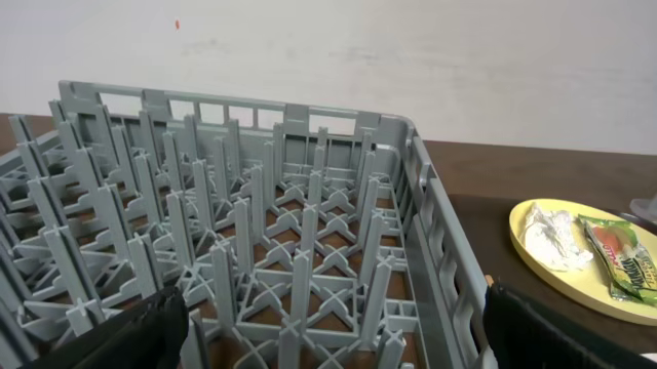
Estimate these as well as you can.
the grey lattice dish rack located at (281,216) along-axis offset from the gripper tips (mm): 239
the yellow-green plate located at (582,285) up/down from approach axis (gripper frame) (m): down by 0.167
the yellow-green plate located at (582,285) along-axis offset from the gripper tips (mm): 186
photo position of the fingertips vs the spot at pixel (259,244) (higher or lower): lower
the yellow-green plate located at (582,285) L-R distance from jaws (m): right by 0.255
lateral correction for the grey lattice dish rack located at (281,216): left
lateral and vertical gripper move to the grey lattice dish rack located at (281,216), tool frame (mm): left by 53 and down by 118
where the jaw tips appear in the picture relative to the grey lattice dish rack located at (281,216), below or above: below
